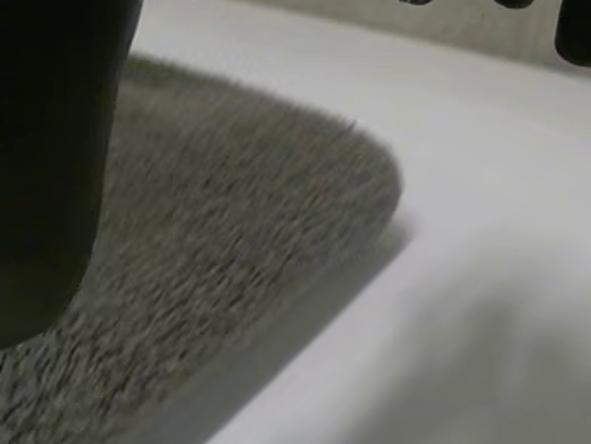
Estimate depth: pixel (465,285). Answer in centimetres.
31.3 cm

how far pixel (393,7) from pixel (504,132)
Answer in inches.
11.9 in

